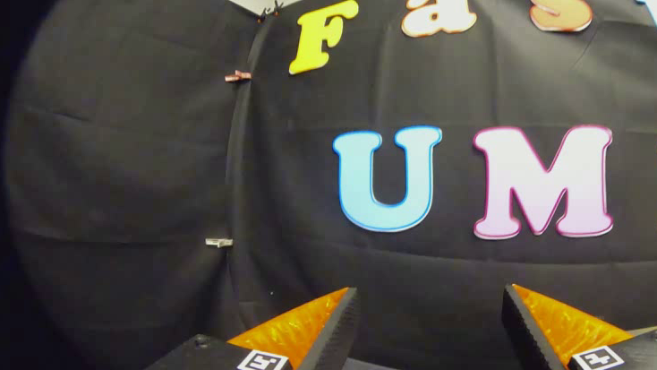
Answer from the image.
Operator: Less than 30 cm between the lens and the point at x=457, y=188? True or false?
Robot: False
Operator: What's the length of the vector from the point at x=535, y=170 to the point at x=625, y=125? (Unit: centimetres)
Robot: ~27.6 cm
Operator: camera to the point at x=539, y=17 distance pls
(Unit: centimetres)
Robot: ~53.5 cm
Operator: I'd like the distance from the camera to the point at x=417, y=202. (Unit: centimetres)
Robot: ~68.9 cm
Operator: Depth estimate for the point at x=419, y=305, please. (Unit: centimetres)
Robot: ~66.5 cm
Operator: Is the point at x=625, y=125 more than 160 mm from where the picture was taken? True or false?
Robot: True
